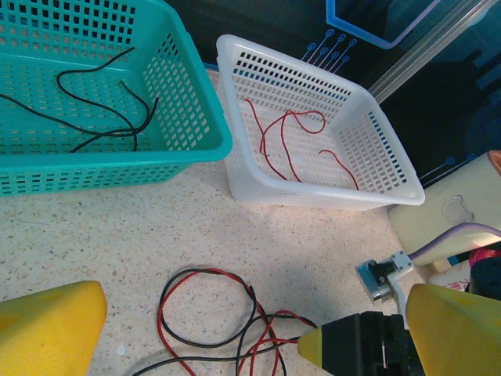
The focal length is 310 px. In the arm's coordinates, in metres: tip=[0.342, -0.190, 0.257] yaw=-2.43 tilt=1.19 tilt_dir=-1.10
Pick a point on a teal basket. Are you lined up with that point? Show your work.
Teal basket: pixel (49, 37)
Going straight down, the gripper lands at: (109, 374)
Error right in the picture ≈ -0.174 m
Error up in the picture ≈ 0.340 m
Picture right, in the arm's axes = (cos(yaw), sin(yaw)) = (cos(-2.43), sin(-2.43)) = (-0.757, -0.653)
Picture up, in the arm's axes = (-sin(yaw), cos(yaw)) = (0.653, -0.757)
Move = error right × picture right + error up × picture up = -0.174 × (-0.757, -0.653) + 0.340 × (0.653, -0.757) = (0.354, -0.144) m
Target = tip + move = (0.342, -0.190) + (0.354, -0.144) = (0.696, -0.334) m
Distance to move = √(0.354² + (-0.144)²) = 0.382 m
Lined up (within 0.02 m)? 0.382 ≥ 0.02, so no
